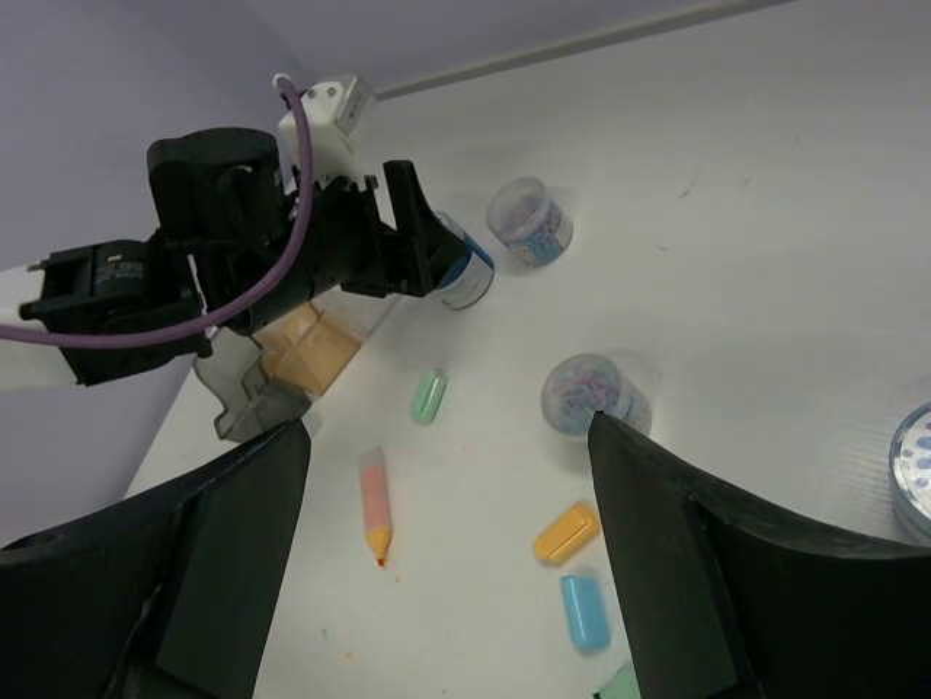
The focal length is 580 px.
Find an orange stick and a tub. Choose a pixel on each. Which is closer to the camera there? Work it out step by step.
Orange stick: at (376, 503), depth ≈ 49.0 cm
Tub: at (594, 393), depth ≈ 37.0 cm
Compare the depths: 37.0 < 49.0
Answer: tub
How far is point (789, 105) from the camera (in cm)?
43.0
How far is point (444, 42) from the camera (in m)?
0.747
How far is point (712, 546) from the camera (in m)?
0.075
